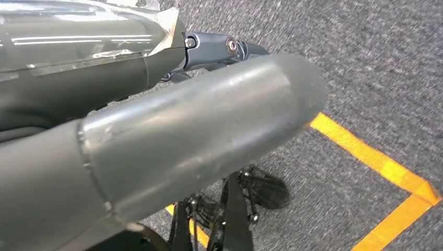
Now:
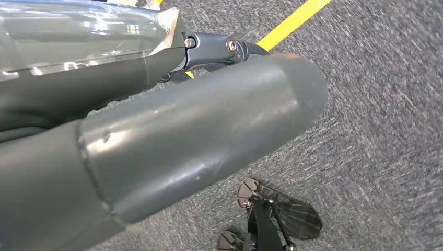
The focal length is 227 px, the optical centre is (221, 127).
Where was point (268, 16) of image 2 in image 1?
out of view
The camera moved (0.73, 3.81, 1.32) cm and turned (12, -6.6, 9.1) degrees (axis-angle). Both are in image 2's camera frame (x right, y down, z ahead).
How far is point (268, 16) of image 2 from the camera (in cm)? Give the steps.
Same point in image 1: out of view, so can't triangulate
Estimated depth ~ 42.0 cm
